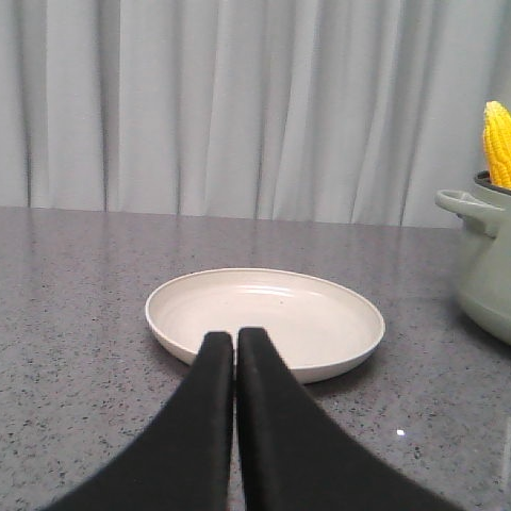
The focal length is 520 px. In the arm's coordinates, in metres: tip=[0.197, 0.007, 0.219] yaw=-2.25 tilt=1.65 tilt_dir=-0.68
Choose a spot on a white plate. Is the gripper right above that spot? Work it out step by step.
White plate: pixel (324, 329)
Spot straight below the gripper: below the image
Error right in the image ≈ 0.093 m
Error up in the image ≈ 0.302 m
Image right, in the arm's axes = (cos(yaw), sin(yaw)) = (cos(-2.25), sin(-2.25)) = (-0.628, -0.778)
Image up, in the arm's axes = (-sin(yaw), cos(yaw)) = (0.778, -0.628)
Move = error right * image right + error up * image up = 0.093 * (-0.628, -0.778) + 0.302 * (0.778, -0.628) = (0.177, -0.262) m
Target = tip + move = (0.197, 0.007) + (0.177, -0.262) = (0.374, -0.255) m
Distance to move = sqrt(0.177^2 + (-0.262)^2) = 0.316 m
Lined up (within 0.02 m)? 0.316 >= 0.02, so no
